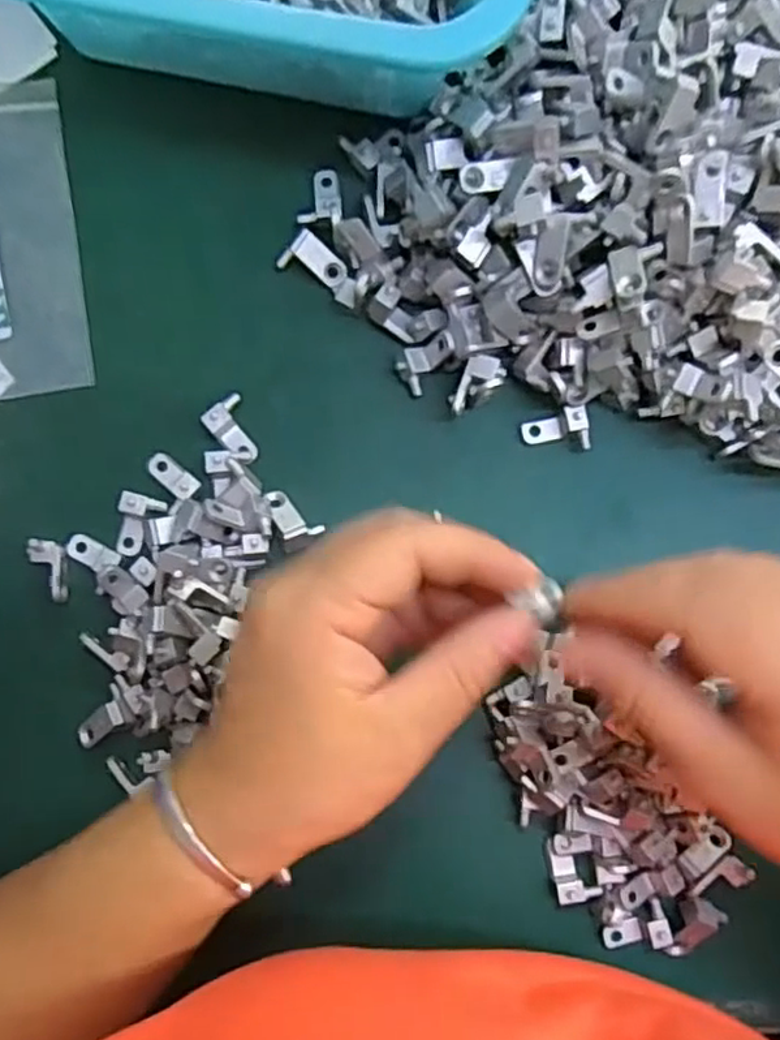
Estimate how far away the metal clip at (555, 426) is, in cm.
30.0
